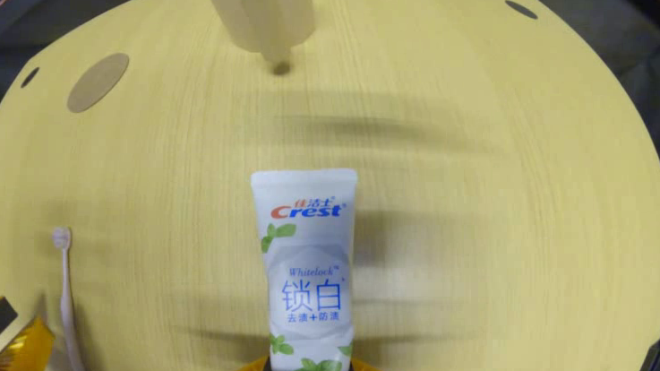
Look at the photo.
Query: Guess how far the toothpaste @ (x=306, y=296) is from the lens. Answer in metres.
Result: Approximately 0.103 m
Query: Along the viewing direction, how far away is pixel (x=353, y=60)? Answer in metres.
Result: Approximately 0.224 m
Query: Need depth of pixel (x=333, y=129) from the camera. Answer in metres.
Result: Approximately 0.198 m
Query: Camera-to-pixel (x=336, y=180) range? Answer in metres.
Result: Approximately 0.116 m
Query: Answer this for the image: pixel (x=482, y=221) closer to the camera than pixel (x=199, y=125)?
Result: Yes
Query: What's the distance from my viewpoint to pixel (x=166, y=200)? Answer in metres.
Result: Approximately 0.182 m
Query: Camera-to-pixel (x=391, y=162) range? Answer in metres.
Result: Approximately 0.189 m
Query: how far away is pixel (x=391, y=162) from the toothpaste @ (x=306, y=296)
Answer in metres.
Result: Approximately 0.119 m
